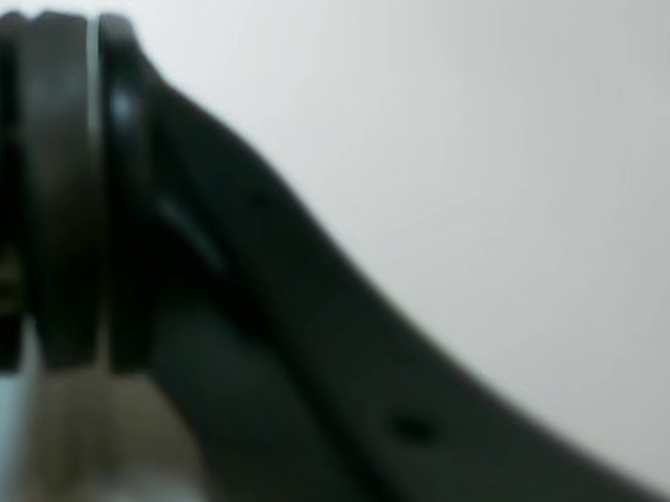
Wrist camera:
camera-to-spot at pixel (625, 375) distance:
14.8 cm
camera-to-spot at pixel (614, 30) distance:
15.7 cm
camera-to-spot at pixel (348, 363) distance:
6.7 cm
camera-to-spot at pixel (76, 200) distance:
9.1 cm
